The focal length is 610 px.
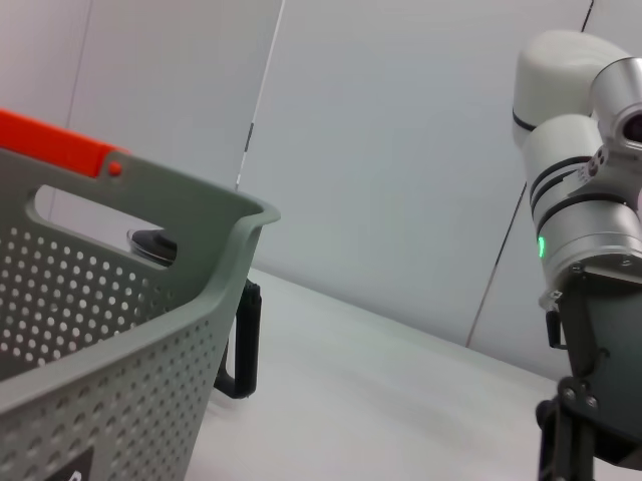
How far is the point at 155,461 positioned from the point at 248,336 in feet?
0.585

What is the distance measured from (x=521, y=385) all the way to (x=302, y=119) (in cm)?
44.1

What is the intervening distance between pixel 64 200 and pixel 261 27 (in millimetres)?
372

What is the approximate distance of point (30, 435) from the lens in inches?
7.26

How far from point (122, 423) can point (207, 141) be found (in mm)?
584

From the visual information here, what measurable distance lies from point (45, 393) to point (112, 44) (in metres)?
0.491

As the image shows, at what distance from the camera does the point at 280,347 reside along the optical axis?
636 mm

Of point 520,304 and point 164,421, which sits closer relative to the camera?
point 164,421

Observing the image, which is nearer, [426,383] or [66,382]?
[66,382]

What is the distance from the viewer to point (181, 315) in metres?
0.249

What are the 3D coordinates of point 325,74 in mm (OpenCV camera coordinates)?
(15, -228, 822)

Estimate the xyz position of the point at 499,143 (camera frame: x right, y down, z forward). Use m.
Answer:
(0.236, -0.129, 0.783)

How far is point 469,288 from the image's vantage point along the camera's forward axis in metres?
0.820

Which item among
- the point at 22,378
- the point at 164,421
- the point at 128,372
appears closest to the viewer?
the point at 22,378

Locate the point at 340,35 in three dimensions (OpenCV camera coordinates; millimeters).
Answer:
(35, -276, 809)

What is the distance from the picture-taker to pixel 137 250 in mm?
462

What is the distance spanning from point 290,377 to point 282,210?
1.122 feet

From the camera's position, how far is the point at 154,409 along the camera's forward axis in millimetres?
263

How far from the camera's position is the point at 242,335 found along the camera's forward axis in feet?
1.503

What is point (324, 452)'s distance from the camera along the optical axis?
468 millimetres

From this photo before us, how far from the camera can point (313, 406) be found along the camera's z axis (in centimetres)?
53.4

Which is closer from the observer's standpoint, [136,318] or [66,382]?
[66,382]

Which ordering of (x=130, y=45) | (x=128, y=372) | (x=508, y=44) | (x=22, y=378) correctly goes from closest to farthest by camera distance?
(x=22, y=378)
(x=128, y=372)
(x=130, y=45)
(x=508, y=44)
